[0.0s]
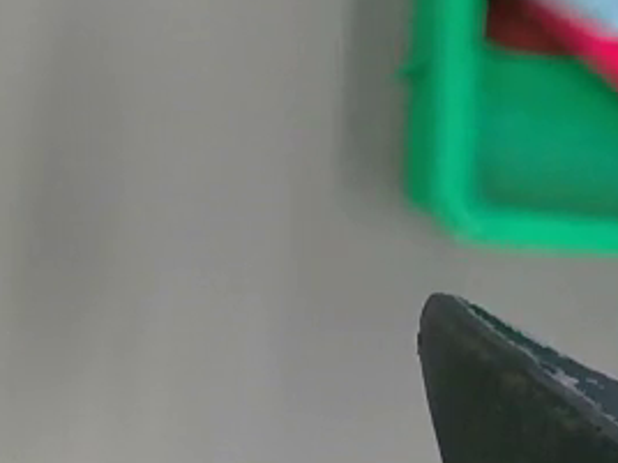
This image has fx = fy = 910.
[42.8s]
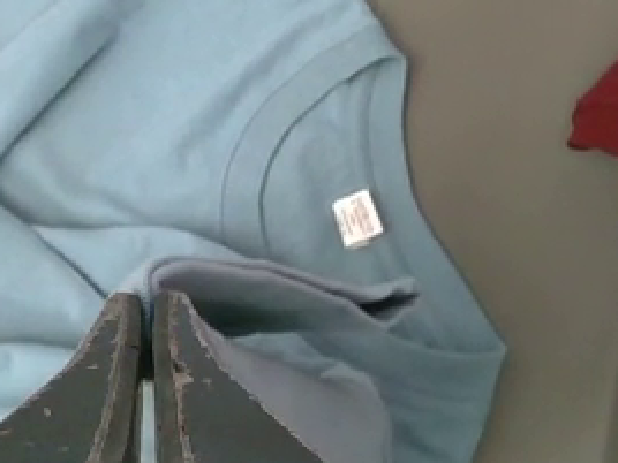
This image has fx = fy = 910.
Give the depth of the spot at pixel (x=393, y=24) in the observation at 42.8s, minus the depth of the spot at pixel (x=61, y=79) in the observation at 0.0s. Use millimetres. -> 169 mm
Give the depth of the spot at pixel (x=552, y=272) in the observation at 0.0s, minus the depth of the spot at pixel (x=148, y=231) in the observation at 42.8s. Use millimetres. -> -98 mm
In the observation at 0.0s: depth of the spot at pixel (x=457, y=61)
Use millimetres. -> 295 mm
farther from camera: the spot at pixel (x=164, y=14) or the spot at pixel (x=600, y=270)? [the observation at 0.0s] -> the spot at pixel (x=600, y=270)
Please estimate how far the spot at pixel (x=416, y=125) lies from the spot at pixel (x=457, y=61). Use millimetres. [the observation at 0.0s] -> 48 mm
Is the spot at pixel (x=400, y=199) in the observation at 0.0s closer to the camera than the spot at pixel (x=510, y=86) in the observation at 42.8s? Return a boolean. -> true
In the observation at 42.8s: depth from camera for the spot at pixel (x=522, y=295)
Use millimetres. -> 437 mm
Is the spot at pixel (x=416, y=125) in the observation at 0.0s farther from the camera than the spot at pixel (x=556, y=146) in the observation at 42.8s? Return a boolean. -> false
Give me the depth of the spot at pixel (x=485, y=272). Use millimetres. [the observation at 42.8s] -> 444 mm
